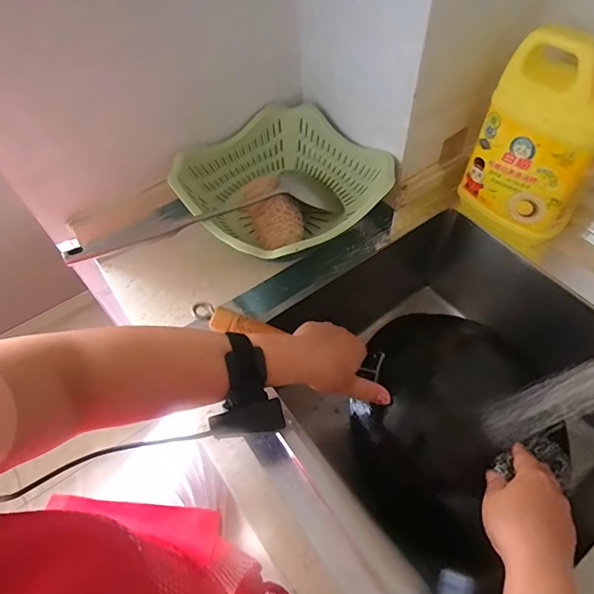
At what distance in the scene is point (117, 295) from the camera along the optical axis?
602 millimetres

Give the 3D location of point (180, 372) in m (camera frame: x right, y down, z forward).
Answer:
(-0.102, 0.066, 0.386)

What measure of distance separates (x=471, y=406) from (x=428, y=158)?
34.0 centimetres

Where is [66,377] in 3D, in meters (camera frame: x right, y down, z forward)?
(-0.178, 0.062, 0.338)

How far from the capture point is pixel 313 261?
2.009 ft

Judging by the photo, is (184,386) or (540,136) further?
(540,136)

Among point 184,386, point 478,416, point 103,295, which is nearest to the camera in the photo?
point 184,386

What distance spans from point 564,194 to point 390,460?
1.348ft

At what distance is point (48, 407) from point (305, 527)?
0.869ft

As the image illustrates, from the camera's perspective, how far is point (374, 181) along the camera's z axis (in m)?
0.61

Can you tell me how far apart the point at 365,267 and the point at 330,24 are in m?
0.35

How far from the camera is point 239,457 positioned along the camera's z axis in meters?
0.47

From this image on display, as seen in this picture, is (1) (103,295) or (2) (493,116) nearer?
(2) (493,116)

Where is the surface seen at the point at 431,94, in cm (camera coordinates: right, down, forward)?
(16.3, -24.7, 53.3)

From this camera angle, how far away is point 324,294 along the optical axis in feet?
1.93

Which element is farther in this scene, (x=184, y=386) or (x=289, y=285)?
(x=289, y=285)

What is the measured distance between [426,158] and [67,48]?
49.8 centimetres

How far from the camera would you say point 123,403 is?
0.37 meters

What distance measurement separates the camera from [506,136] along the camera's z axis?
52.7 centimetres

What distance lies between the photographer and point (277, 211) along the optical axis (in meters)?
0.57

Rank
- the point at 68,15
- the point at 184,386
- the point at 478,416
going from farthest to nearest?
the point at 68,15, the point at 478,416, the point at 184,386

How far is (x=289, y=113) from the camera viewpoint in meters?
0.67
